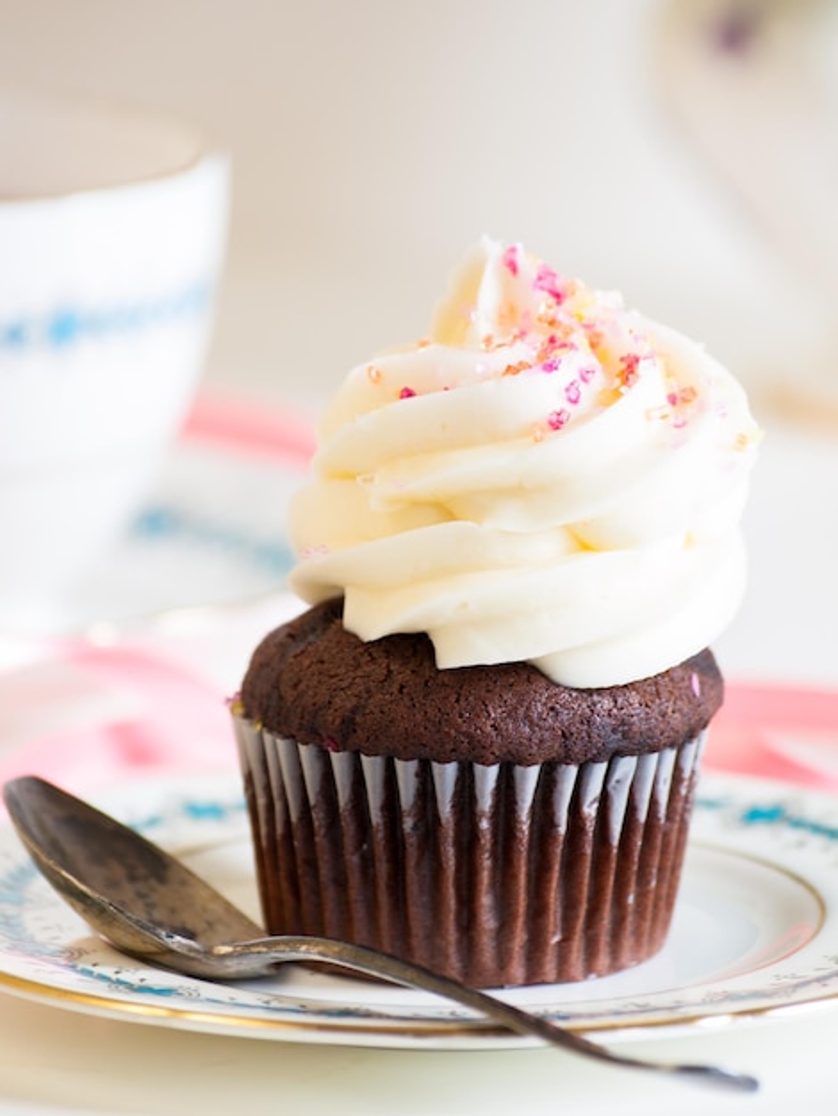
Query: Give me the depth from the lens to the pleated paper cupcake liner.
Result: 44.9 cm
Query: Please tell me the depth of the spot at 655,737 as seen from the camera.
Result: 44.8 cm
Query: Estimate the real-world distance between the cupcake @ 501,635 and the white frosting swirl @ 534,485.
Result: 2.1 cm
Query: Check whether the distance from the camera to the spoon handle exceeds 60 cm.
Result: Nope
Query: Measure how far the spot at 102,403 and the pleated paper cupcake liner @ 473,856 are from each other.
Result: 18.1 cm
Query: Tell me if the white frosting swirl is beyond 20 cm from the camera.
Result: Yep
